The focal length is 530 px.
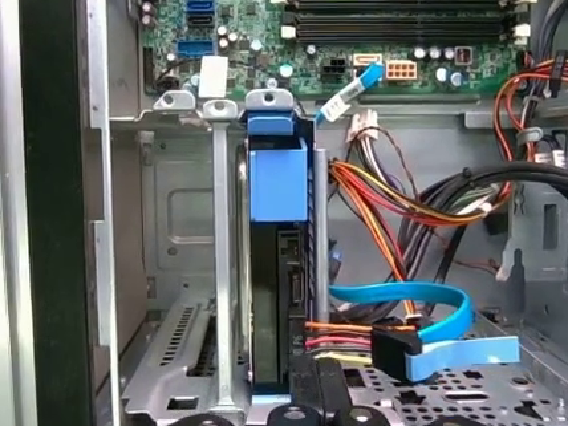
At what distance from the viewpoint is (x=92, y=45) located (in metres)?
0.173

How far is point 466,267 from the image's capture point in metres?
0.361

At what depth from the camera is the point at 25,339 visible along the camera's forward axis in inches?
14.16

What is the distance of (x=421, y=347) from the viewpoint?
15.5cm

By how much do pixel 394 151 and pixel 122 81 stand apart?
0.574 ft

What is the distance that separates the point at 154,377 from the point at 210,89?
139 millimetres

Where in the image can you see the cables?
[420,213]

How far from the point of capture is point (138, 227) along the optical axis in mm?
333

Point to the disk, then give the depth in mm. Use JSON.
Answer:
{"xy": [276, 266], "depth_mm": 200}

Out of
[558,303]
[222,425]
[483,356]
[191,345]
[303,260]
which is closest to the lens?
[222,425]

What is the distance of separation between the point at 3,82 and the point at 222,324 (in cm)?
24.6

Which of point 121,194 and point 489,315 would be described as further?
point 489,315

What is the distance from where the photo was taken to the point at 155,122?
8.42 inches

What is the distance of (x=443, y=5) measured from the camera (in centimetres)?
31.6

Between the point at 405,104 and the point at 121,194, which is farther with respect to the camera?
the point at 405,104

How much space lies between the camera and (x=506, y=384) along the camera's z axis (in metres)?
0.267

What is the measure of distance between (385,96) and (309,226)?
16.7 centimetres

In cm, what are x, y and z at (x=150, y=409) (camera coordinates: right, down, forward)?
(-5.2, 7.6, 20.6)

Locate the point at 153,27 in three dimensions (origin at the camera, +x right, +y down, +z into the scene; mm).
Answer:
(-80, -114, 314)
